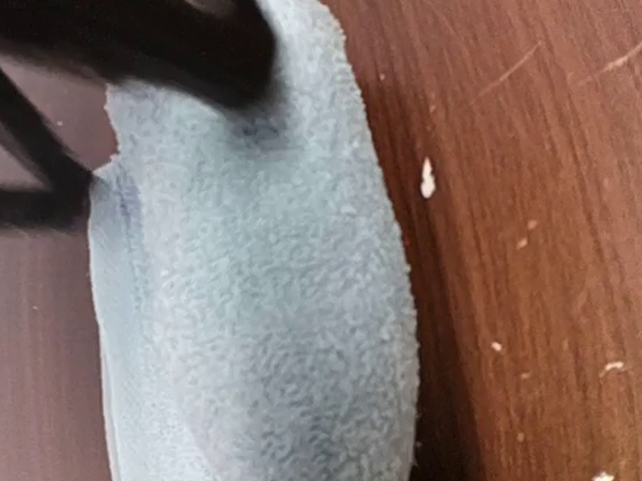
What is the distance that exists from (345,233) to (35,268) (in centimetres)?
22.9

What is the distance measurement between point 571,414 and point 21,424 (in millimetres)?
275

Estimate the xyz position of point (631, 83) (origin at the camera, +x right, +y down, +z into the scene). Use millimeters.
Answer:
(66, -34, 87)

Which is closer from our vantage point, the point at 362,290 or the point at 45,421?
the point at 362,290

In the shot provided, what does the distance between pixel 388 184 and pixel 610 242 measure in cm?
5.4

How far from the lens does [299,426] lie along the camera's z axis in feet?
0.23

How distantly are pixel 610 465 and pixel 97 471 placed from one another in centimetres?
18.8

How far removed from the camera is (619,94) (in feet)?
0.29

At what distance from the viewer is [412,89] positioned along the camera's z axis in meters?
0.12

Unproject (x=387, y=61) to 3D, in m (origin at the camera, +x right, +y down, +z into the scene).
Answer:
(0.018, -0.048, 0.126)

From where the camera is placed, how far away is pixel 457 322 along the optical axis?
10.2 centimetres

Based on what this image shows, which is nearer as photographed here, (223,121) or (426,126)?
(223,121)

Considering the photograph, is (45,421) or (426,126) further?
(45,421)

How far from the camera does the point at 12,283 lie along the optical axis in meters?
0.26

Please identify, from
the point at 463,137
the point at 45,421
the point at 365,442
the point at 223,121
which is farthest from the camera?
the point at 45,421

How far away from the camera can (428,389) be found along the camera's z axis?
103mm

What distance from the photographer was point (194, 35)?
5.1 centimetres

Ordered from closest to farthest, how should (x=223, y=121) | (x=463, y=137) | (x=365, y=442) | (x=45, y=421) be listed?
(x=365, y=442)
(x=223, y=121)
(x=463, y=137)
(x=45, y=421)

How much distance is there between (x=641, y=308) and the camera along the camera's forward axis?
8.0 centimetres

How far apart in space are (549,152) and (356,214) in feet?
0.15

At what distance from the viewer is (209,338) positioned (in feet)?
0.26

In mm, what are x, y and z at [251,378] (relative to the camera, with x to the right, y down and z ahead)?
(-11, 22, 74)
